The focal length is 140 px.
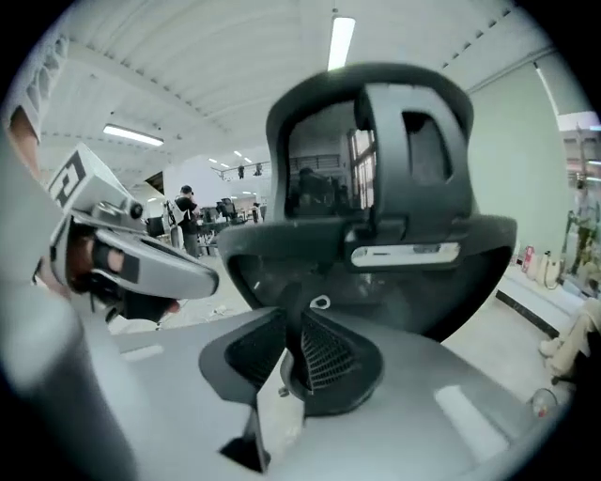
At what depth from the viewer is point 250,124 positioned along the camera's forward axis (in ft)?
8.329

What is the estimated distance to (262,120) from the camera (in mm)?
2495

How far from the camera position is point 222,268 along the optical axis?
8.960ft

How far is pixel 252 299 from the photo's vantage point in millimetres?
264

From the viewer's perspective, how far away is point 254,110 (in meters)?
2.125
